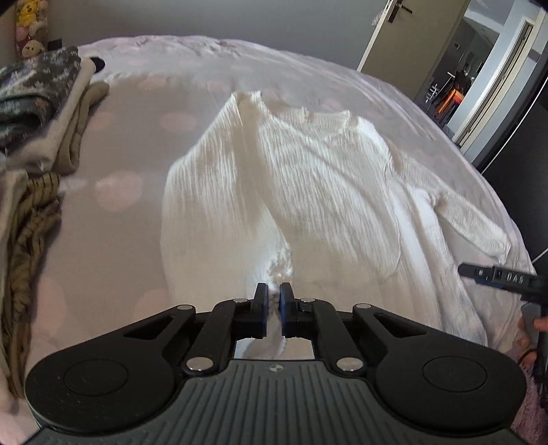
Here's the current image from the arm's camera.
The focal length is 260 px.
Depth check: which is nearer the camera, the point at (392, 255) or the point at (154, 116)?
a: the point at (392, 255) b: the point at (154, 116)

a

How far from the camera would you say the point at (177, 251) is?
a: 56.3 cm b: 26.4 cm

b

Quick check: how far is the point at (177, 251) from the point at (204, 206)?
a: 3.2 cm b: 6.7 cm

b

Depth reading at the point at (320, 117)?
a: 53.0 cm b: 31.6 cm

a

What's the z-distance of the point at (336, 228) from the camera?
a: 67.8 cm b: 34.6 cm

b

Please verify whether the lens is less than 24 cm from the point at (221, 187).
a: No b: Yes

a

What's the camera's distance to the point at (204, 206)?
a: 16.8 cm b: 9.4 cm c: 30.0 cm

c

